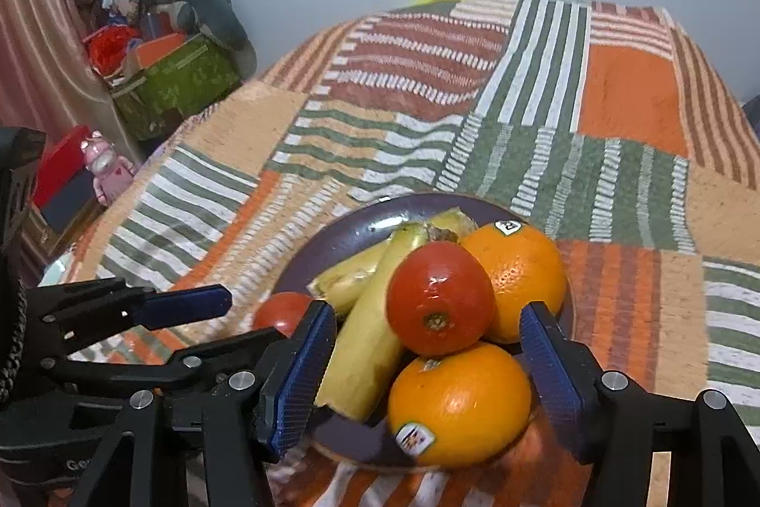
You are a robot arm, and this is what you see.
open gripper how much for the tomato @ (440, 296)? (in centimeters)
About 4.5 centimeters
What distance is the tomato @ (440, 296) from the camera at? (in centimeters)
About 13.4 centimeters
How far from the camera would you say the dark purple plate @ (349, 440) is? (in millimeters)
About 162 millimeters
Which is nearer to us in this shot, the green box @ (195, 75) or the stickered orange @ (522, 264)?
The stickered orange
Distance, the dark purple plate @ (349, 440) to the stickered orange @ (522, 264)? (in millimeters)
About 127 millimeters
